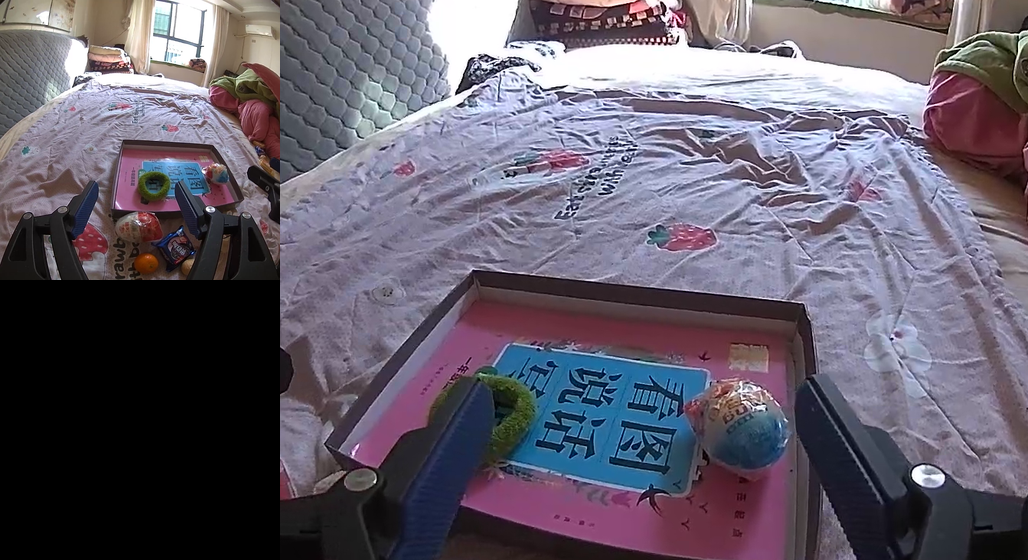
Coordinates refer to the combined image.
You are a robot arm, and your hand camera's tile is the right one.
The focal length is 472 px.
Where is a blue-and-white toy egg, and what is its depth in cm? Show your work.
Location: (740, 429)
Opposite edges: (705, 452), (776, 398)
Span in pixels = √((776 - 705)² + (452 - 398)²) = 89 px
Real span ≈ 5.0 cm
Depth = focal length × real span / span in pixels = 472 × 5.0 / 89 = 26.5 cm
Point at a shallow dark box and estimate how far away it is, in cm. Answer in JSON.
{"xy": [755, 514], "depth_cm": 23.8}
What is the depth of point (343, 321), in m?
0.38
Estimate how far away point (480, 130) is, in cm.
80.4
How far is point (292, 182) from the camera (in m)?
0.68
